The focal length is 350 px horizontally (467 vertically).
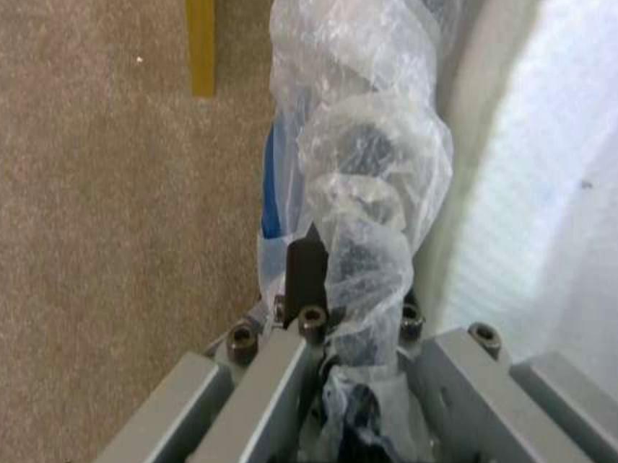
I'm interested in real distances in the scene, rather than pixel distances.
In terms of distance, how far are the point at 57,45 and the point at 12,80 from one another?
0.172 ft

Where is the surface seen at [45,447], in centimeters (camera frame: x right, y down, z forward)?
(-24.0, 14.8, 31.2)

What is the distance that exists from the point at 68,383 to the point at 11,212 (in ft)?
0.46

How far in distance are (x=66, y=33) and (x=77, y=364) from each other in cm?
27.1

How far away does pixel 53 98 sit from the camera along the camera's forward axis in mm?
369

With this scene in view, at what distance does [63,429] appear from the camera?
12.50 inches

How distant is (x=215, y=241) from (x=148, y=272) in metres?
0.07

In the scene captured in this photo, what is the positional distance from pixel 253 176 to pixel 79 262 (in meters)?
0.19

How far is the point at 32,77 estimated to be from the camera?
36.8cm

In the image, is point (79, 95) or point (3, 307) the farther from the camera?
point (79, 95)

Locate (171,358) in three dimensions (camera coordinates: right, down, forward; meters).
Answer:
(-0.138, 0.096, 0.350)

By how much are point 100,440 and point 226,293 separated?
154 millimetres

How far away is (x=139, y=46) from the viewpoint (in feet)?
1.31

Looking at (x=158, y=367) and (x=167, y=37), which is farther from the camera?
(x=167, y=37)

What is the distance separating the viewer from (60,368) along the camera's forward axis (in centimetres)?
32.6

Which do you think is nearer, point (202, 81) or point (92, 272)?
point (92, 272)

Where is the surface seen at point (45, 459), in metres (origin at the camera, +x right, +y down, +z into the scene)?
(-0.239, 0.155, 0.311)

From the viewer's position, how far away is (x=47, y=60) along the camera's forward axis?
14.77 inches

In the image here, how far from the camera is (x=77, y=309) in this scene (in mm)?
338

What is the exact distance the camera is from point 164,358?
13.71 inches

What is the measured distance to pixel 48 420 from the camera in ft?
1.04
